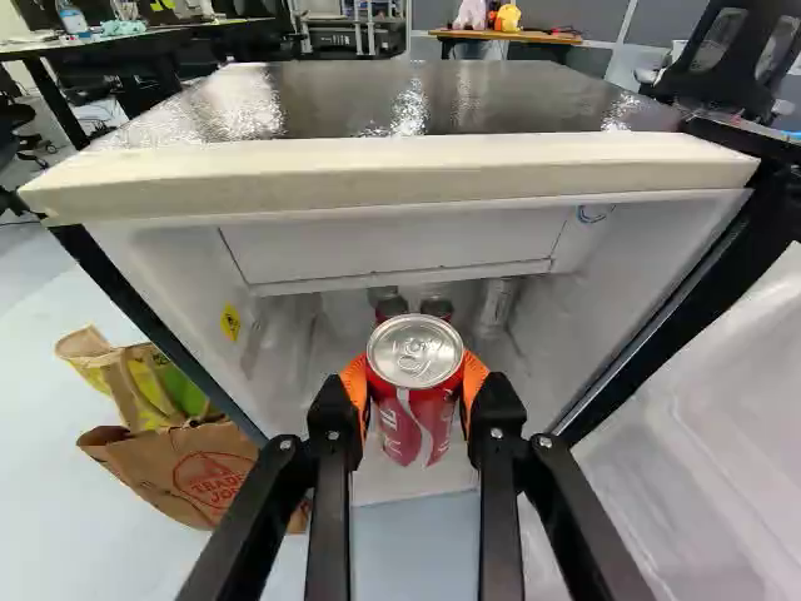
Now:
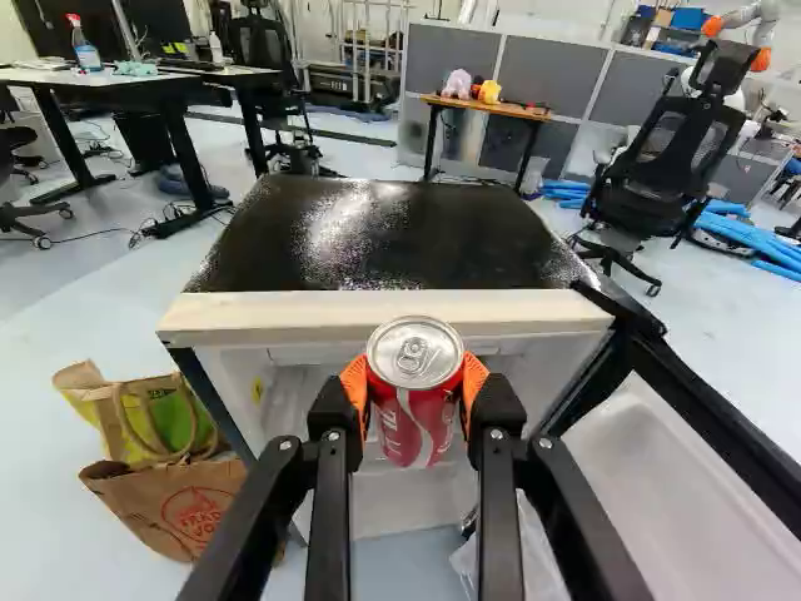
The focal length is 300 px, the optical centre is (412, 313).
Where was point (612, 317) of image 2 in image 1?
[755, 161]
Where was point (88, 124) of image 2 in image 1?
[93, 107]
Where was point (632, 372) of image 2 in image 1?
[792, 244]
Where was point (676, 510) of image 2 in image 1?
out of view
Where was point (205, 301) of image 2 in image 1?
[105, 158]
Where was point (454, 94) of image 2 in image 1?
[468, 25]
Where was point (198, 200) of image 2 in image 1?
hidden
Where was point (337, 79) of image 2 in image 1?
[338, 32]
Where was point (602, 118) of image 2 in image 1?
[639, 40]
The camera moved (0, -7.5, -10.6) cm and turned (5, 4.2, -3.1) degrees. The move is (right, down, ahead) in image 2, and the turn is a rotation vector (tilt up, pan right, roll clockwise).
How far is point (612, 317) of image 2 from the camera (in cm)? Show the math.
Same point in image 1: (755, 161)
Lens distortion: too large to triangulate
Depth by eye ≈ 31.5 cm
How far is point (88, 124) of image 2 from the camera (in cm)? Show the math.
Same point in image 1: (93, 107)
Lens distortion: too large to triangulate
Depth by eye ≈ 335.8 cm
